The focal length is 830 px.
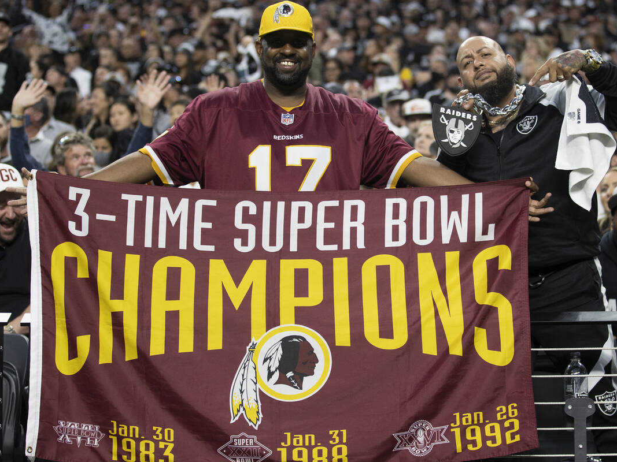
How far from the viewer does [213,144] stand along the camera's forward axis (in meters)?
4.09

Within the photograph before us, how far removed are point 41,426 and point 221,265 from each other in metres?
1.05

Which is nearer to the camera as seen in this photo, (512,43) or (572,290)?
(572,290)

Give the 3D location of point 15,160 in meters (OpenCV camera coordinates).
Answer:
(-2.35, -0.56, 6.70)

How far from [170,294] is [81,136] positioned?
3383 millimetres

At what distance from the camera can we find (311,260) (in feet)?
12.5

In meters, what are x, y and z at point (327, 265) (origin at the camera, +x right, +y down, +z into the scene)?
(0.08, 0.16, 3.79)

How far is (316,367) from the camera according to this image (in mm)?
3666

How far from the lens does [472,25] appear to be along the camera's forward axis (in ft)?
55.9

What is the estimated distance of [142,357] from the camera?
12.1 ft

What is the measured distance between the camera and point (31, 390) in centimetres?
364

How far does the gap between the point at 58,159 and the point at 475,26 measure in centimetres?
1198

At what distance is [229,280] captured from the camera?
149 inches

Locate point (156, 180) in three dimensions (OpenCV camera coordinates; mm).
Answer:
(-754, -252, 4148)

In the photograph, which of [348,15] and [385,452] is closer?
[385,452]

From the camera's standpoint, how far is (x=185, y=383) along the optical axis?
3658 mm

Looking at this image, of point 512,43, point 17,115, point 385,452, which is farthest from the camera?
point 512,43

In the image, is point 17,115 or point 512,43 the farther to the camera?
point 512,43

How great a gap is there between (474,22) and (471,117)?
13.9 meters

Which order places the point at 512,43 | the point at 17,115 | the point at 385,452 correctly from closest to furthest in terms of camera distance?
the point at 385,452 < the point at 17,115 < the point at 512,43

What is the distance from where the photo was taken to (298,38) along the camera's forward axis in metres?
4.06

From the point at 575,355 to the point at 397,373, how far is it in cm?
85

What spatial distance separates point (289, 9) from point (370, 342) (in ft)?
5.42
